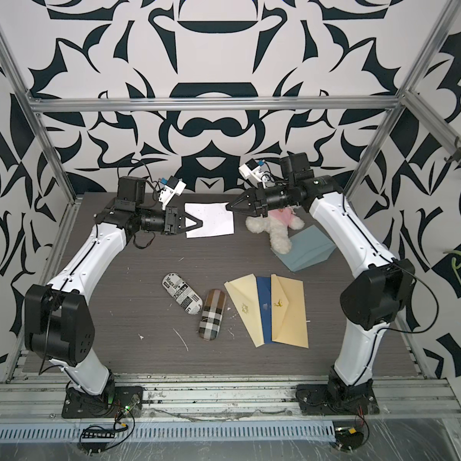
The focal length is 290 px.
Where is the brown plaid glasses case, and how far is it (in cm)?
(211, 319), 85.9 cm
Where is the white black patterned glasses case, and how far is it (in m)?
(177, 288), 0.922 m
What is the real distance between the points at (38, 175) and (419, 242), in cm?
125.8
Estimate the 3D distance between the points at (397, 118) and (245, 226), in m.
0.61
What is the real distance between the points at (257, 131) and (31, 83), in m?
0.75
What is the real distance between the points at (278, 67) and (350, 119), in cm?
33.4
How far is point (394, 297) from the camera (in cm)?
53.5
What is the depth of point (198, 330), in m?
0.86
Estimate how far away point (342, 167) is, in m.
1.16
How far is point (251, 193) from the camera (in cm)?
71.9
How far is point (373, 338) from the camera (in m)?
0.57
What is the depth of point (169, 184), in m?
0.73
